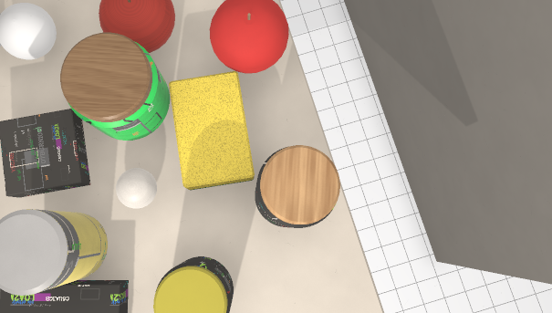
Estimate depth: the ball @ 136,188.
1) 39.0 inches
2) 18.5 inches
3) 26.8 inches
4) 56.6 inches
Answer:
2) 18.5 inches
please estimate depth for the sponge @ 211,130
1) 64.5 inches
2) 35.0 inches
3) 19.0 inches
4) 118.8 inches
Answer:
3) 19.0 inches
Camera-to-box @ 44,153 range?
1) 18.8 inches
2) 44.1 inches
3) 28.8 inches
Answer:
1) 18.8 inches
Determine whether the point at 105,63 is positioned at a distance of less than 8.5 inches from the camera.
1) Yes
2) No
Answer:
2) No
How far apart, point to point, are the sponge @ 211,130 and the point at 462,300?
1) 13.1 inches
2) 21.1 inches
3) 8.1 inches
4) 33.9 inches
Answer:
4) 33.9 inches
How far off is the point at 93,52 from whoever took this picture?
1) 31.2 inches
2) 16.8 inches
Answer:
2) 16.8 inches
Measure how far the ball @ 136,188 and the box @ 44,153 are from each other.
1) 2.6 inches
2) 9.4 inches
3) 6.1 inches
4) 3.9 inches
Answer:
4) 3.9 inches
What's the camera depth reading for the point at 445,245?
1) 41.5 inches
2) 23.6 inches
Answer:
1) 41.5 inches
